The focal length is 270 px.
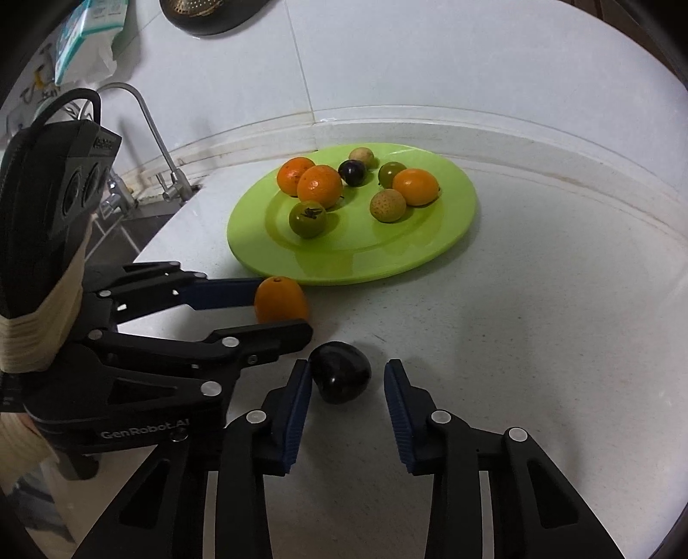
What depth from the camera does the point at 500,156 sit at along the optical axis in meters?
0.243

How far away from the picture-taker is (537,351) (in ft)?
0.394

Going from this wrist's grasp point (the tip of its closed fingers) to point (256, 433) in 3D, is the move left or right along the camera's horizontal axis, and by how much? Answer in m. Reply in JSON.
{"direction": "left", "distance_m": 0.028}

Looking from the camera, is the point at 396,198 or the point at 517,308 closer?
the point at 517,308

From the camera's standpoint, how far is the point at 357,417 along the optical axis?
120 millimetres

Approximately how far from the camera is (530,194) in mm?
209

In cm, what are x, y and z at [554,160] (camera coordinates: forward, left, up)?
(21.2, -24.6, 16.1)

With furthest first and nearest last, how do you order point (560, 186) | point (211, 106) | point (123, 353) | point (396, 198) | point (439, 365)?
point (211, 106)
point (560, 186)
point (396, 198)
point (439, 365)
point (123, 353)

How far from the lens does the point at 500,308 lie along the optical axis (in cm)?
14.2

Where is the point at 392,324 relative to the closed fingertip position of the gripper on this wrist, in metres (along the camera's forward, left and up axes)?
(0.020, -0.024, 0.020)

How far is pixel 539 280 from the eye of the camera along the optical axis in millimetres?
148

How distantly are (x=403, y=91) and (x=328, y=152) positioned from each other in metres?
0.119

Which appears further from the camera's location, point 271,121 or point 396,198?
point 271,121

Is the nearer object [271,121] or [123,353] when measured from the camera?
[123,353]

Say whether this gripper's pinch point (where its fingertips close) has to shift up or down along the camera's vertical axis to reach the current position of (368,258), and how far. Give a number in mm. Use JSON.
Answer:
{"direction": "up", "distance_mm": 60}

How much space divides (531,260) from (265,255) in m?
0.195

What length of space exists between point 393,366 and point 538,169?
0.304 m

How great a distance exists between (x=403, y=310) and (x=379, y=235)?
0.212 feet

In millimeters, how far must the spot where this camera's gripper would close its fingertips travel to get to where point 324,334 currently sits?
30

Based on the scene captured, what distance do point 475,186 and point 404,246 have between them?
0.133 meters

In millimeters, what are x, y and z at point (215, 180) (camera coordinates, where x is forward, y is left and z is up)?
(348, 205, 179)

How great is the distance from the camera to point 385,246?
6.80 inches

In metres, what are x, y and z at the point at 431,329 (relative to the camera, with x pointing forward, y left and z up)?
(0.143, -0.047, -0.019)

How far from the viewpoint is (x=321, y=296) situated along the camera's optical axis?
0.170 meters

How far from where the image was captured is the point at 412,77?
0.217 metres

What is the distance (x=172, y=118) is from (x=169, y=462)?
1.780 feet

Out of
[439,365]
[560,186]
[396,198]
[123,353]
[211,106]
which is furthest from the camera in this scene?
[211,106]
